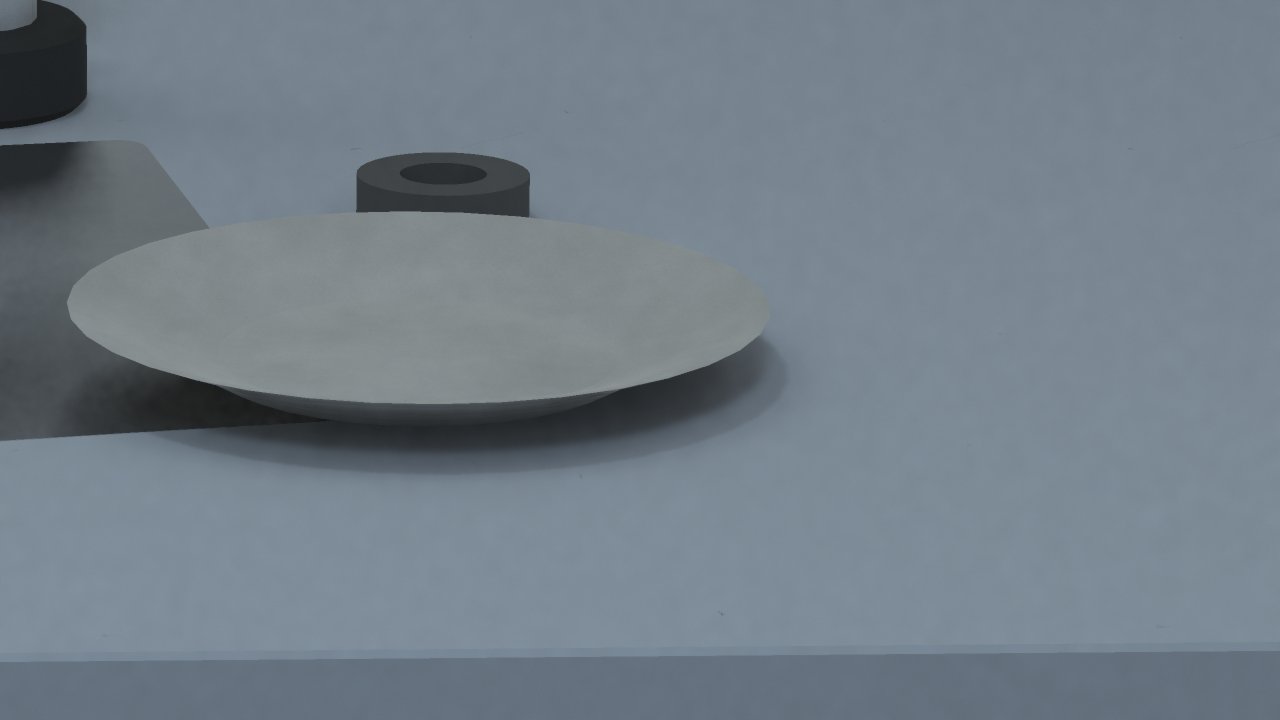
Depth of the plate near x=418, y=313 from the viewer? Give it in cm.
182
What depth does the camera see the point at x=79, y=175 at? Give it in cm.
201
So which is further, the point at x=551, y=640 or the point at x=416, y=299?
point at x=416, y=299
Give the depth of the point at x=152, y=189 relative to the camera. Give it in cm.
199
